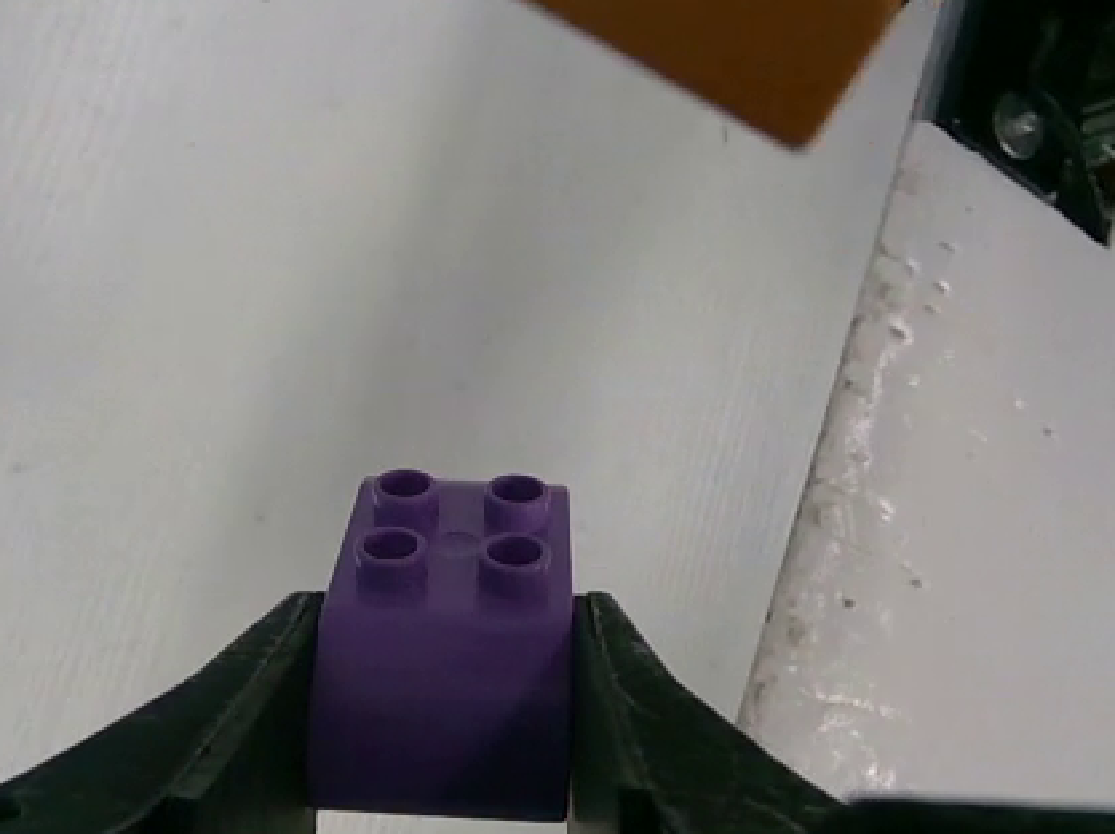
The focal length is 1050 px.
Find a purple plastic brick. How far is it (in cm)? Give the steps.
Pixel: (445, 629)
Opposite edges: (319, 638), (567, 650)
Size in pixels = sqrt((567 - 319)^2 + (650 - 638)^2) = 248 px
Actual size ≈ 3.0 cm
Distance = focal length * actual size / size in pixels = 1050 * 3.0 / 248 = 12.7 cm
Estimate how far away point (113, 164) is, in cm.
29.3
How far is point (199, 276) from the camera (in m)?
0.304
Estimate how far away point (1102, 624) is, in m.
0.473
